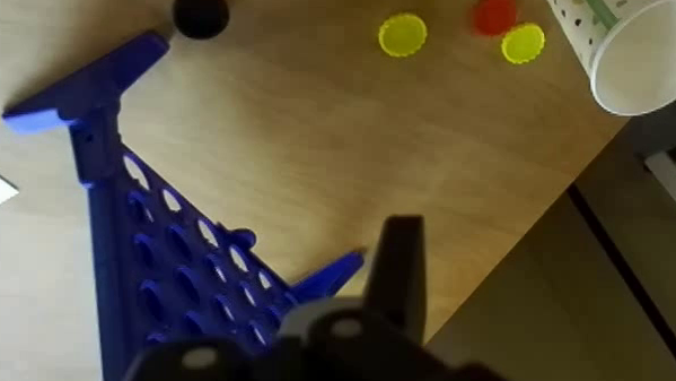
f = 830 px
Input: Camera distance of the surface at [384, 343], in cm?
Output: 11.5 centimeters
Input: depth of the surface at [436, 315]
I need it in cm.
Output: 79.1 centimeters
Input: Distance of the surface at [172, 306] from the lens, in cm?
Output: 43.3 centimeters
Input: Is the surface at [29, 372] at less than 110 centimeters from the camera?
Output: yes
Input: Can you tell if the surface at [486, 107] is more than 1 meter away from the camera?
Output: no
